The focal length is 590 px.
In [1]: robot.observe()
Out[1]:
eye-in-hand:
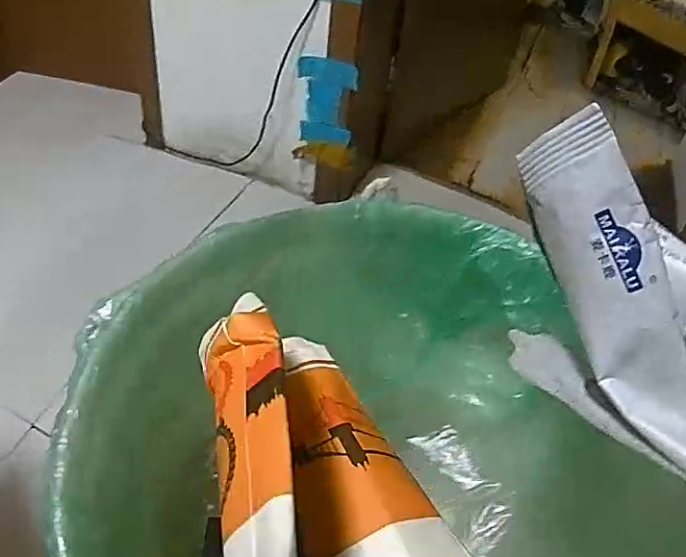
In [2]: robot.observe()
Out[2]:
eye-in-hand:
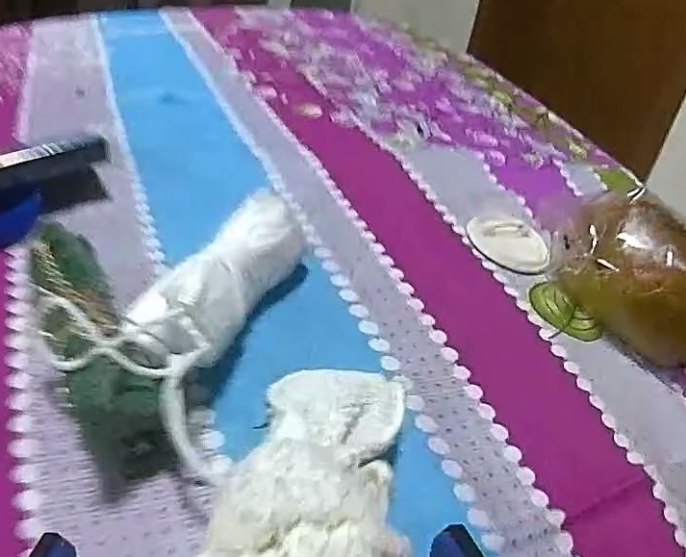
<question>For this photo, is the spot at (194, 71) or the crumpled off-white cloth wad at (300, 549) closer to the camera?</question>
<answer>The crumpled off-white cloth wad at (300, 549)</answer>
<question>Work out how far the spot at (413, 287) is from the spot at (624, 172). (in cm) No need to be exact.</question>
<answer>27 cm</answer>
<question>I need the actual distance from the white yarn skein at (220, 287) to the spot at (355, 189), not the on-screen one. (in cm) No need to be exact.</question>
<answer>13 cm</answer>
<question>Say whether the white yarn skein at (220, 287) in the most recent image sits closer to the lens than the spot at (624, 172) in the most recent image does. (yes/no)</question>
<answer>Yes</answer>
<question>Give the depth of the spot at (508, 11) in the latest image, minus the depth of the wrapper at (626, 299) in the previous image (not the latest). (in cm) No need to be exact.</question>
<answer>184 cm</answer>
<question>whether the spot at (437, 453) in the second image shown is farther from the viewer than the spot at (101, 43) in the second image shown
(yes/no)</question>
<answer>No</answer>
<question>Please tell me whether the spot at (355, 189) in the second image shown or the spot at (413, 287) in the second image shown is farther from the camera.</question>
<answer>The spot at (355, 189) in the second image shown</answer>
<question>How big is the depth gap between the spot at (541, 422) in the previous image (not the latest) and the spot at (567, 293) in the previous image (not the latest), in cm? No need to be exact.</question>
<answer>13 cm</answer>
